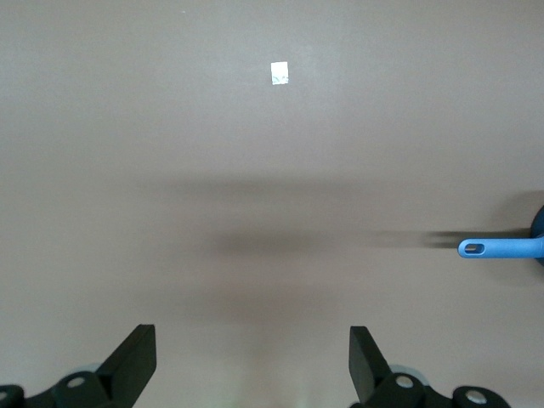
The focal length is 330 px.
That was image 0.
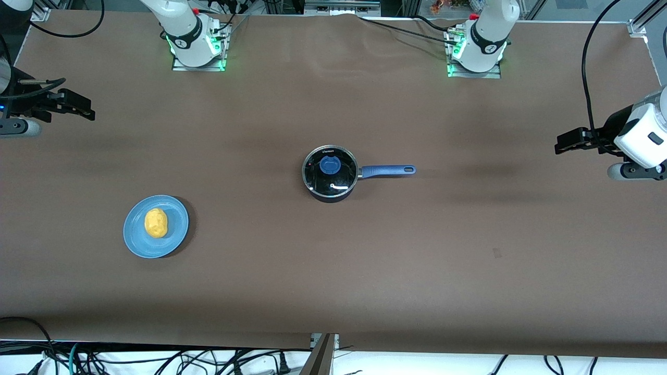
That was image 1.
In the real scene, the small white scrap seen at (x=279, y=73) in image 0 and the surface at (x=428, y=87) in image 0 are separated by 230 mm, point to point.
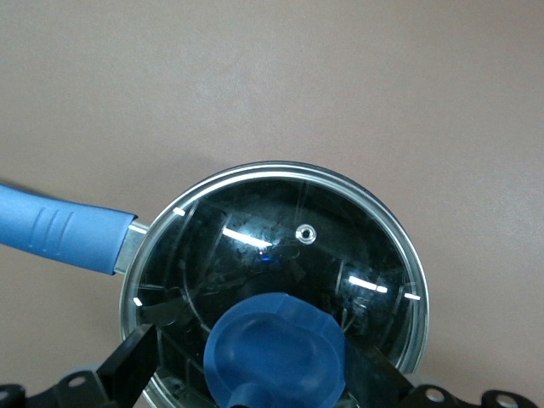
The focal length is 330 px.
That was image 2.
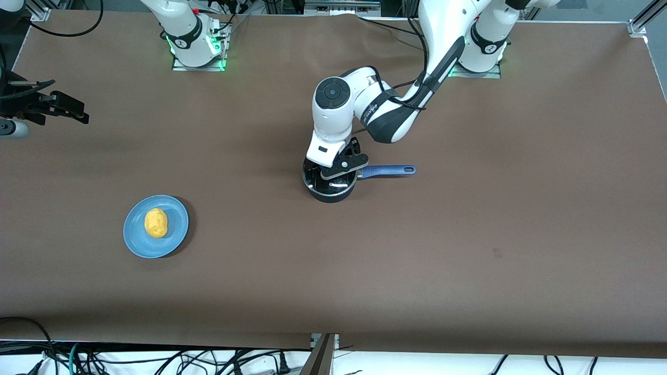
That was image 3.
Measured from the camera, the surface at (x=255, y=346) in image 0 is 615 mm away.
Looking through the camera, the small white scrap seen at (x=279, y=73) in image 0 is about 494 mm away.
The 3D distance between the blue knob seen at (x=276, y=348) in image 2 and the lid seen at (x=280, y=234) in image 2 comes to 59 mm.
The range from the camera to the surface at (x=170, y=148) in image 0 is 521 mm.
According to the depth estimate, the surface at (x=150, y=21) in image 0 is 474 mm from the camera.
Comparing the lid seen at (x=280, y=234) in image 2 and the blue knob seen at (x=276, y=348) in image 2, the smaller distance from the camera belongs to the blue knob.
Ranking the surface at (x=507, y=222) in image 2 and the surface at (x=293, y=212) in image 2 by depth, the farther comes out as the surface at (x=507, y=222) in image 2.
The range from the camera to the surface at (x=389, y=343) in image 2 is 179 mm.
